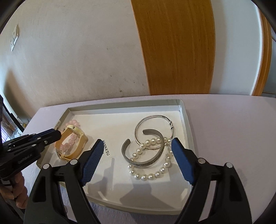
- the surface at column 87, row 116 depth: 25.6cm
- the surface at column 154, row 57 camera distance: 20.3cm
- the surface at column 154, row 57 / the surface at column 89, row 62 distance: 17.2cm
- the surface at column 89, row 62 z-depth: 24.5cm
- the surface at column 193, row 78 distance from viewpoint: 21.7cm
- dist the surface at column 193, row 78 to the surface at column 87, row 116: 27.9cm
- farther one between the surface at column 207, row 119 and the surface at column 142, row 63: the surface at column 142, row 63
